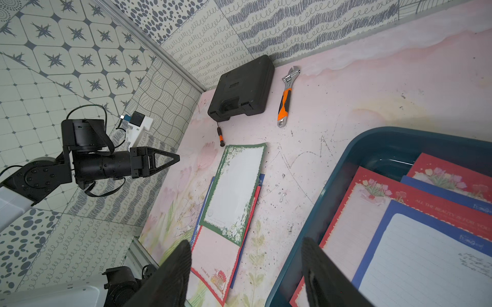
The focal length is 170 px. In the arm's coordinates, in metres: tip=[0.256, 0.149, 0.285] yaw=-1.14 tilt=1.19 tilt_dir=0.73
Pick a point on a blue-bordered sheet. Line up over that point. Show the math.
Blue-bordered sheet: pixel (426, 252)
Spot straight below the gripper: (344, 272)
Gap right in the picture ≈ 0.106 m
Gap up in the picture ≈ 0.018 m
Picture right, in the arm's axes = (cos(yaw), sin(yaw)) = (cos(-1.14), sin(-1.14)) = (0.418, -0.909)
Picture up, in the arm's axes = (-sin(yaw), cos(yaw)) = (0.909, 0.418)
Move = gap right × picture right + gap up × picture up = 0.106 × (0.418, -0.909) + 0.018 × (0.909, 0.418) = (0.061, -0.089) m
Goal = tip + move = (0.256, 0.149) + (0.061, -0.089) = (0.317, 0.060) m
Distance to move = √(0.061² + (-0.089)²) = 0.108 m
Lined up already (within 0.02 m)? 0.108 ≥ 0.02, so no
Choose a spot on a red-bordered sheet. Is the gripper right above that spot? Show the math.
Red-bordered sheet: pixel (351, 225)
Spot straight below the gripper: (344, 272)
Gap right in the picture ≈ 0.032 m
Gap up in the picture ≈ 0.060 m
Picture right, in the arm's axes = (cos(yaw), sin(yaw)) = (cos(-1.14), sin(-1.14)) = (0.418, -0.909)
Picture up, in the arm's axes = (-sin(yaw), cos(yaw)) = (0.909, 0.418)
Move = gap right × picture right + gap up × picture up = 0.032 × (0.418, -0.909) + 0.060 × (0.909, 0.418) = (0.068, -0.004) m
Goal = tip + move = (0.256, 0.149) + (0.068, -0.004) = (0.324, 0.145) m
Distance to move = √(0.068² + (-0.004)²) = 0.068 m
Lined up (within 0.02 m)? 0.068 ≥ 0.02, so no
